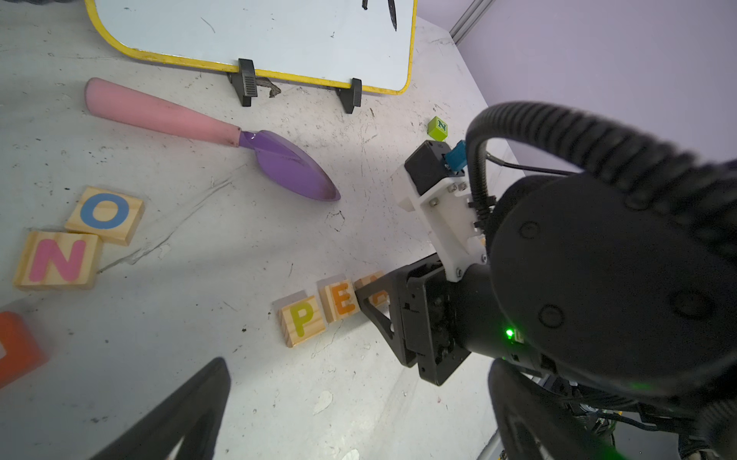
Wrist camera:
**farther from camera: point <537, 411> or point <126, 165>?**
Point <126, 165>.

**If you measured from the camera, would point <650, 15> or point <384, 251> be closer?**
Point <384, 251>.

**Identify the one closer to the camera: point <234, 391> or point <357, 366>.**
Point <234, 391>.

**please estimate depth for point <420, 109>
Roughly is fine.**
47 cm.

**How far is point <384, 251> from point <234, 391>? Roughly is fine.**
19 cm.

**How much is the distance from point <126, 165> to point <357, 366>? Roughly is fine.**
24 cm.

